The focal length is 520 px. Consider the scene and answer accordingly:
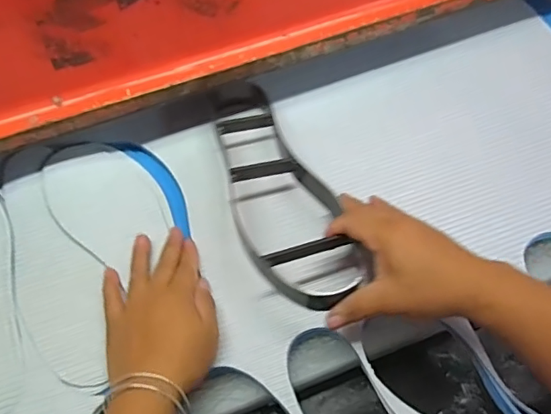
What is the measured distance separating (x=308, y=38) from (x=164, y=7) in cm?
15.3

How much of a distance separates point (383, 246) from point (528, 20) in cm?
40.8

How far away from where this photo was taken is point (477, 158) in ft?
1.962

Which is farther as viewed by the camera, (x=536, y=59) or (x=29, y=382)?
(x=536, y=59)

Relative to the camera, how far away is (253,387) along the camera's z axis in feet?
1.469

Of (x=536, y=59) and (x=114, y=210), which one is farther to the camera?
(x=536, y=59)

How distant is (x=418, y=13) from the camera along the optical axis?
557 mm

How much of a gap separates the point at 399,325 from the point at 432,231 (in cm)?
9.9

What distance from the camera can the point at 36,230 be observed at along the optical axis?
0.510 m

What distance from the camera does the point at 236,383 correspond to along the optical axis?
45.5cm

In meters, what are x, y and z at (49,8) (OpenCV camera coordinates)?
(-0.186, -0.163, 0.431)

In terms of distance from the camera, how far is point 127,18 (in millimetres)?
462

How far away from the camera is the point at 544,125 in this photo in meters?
0.577

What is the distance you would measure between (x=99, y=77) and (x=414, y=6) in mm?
330

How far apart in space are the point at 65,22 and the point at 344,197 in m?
0.292

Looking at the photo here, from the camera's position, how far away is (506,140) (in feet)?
1.932

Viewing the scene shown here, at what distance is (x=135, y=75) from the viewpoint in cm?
51.3

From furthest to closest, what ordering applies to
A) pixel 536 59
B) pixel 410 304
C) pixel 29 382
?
1. pixel 536 59
2. pixel 29 382
3. pixel 410 304

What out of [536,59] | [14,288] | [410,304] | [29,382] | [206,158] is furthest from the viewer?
[536,59]

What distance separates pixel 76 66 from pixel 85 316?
0.754 feet

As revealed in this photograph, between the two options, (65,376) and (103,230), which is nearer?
(65,376)

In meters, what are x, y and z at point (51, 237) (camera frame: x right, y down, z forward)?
(-0.216, 0.029, 0.507)

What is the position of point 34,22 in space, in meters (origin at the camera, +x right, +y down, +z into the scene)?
(-0.201, -0.153, 0.435)
